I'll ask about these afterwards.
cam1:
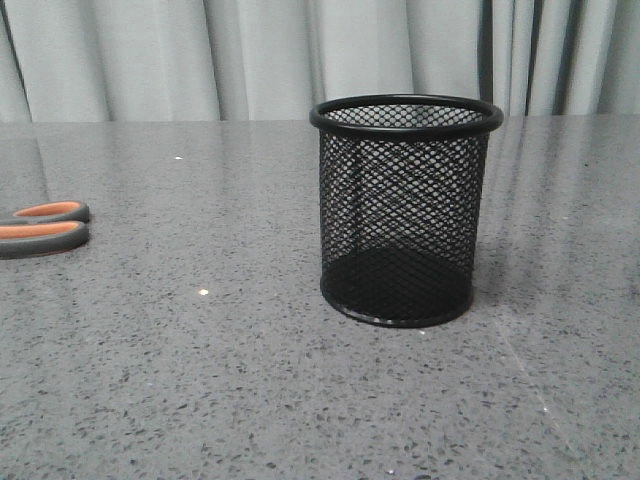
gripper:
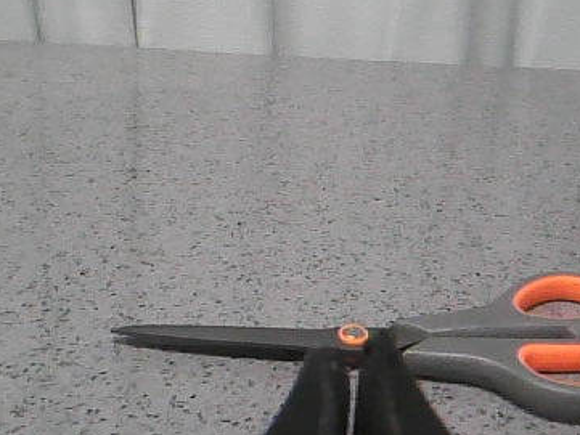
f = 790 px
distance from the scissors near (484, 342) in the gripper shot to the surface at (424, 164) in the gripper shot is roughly 18 cm
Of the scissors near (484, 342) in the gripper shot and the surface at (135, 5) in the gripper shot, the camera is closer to the scissors near (484, 342) in the gripper shot.
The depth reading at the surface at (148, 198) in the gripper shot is 39 cm.
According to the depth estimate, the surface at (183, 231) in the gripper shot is 36 cm from the camera.
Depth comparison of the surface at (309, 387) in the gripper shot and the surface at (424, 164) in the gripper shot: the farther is the surface at (424, 164) in the gripper shot.
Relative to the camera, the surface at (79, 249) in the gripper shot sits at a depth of 34 cm.
